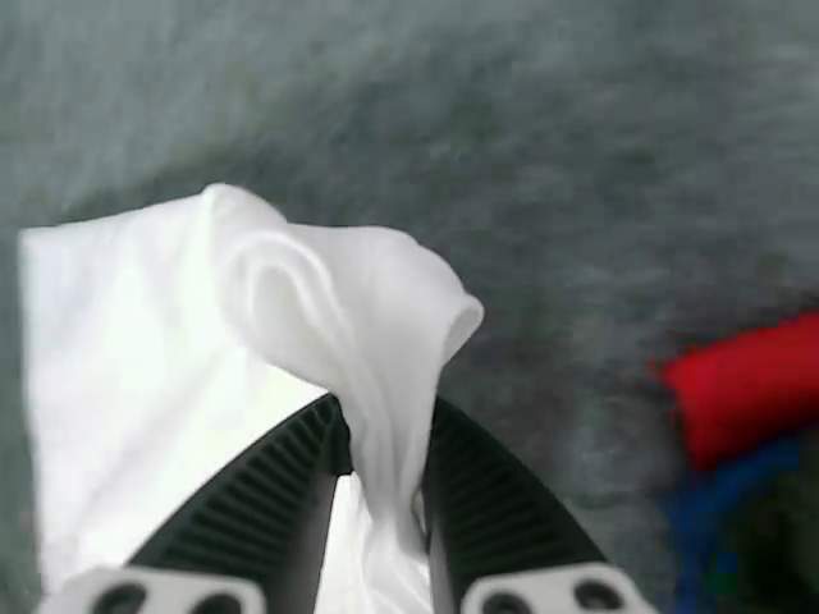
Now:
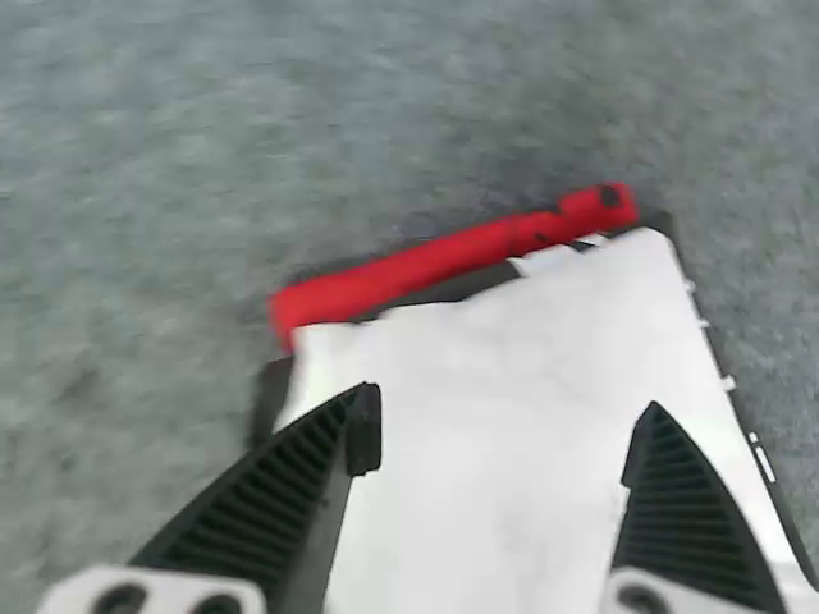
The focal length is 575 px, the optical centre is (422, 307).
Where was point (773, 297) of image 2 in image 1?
out of view
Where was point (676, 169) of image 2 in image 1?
out of view
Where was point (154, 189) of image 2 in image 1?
[497, 233]
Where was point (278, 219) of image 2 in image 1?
[645, 265]
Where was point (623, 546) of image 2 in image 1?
on the gripper
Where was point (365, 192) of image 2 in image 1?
[758, 228]
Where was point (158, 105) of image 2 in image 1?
[501, 130]
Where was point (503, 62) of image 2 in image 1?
out of view
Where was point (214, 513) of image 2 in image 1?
on the gripper
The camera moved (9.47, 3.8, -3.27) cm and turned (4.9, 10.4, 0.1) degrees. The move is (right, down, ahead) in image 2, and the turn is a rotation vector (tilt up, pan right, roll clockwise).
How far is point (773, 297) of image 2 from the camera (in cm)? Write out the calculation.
Match in image 1: out of view, so can't triangulate
Estimated depth ≈ 25.0 cm
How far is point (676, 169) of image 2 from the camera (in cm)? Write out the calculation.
Match in image 1: out of view, so can't triangulate
Estimated depth ≈ 24.7 cm
